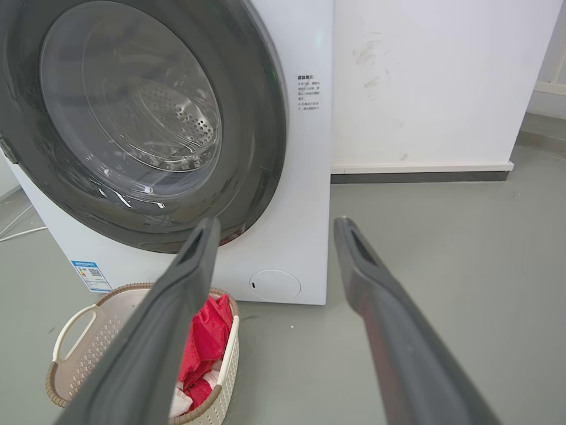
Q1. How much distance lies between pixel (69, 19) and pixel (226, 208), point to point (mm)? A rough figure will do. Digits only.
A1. 340

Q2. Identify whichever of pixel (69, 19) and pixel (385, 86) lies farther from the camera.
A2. pixel (385, 86)

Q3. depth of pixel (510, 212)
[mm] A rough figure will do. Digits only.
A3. 937

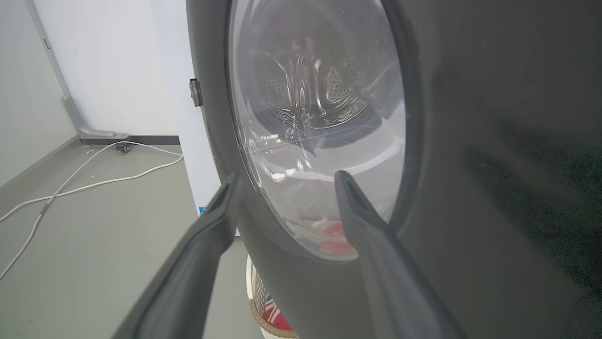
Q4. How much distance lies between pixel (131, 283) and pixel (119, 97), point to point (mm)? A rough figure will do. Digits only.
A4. 810

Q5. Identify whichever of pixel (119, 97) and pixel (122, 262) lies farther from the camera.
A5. pixel (119, 97)

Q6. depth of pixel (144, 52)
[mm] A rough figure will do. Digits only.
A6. 893

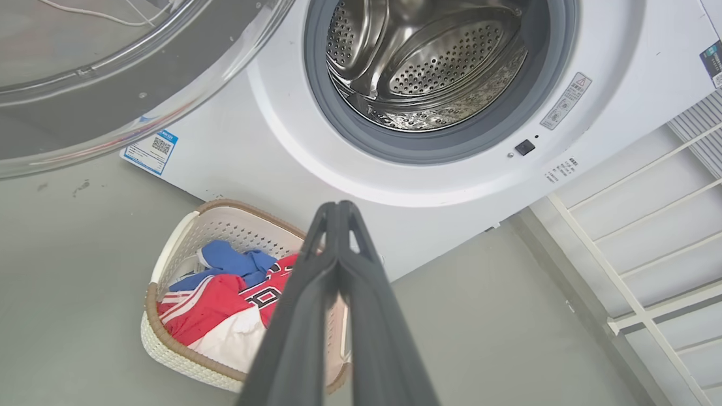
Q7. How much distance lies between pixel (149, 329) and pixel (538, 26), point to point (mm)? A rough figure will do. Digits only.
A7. 590

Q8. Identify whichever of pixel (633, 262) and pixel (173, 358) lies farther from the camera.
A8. pixel (633, 262)

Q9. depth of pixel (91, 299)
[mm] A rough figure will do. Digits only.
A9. 440

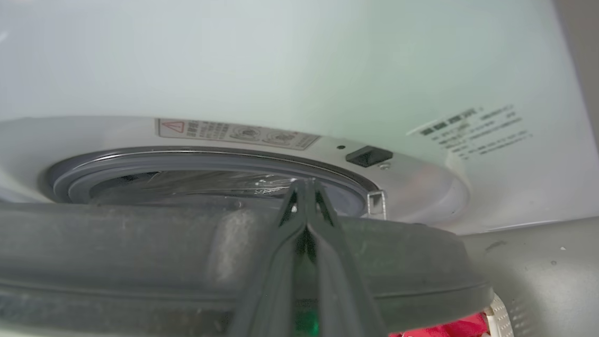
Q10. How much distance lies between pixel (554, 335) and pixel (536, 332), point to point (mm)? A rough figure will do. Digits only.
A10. 25

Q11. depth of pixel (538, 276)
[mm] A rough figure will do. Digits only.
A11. 439

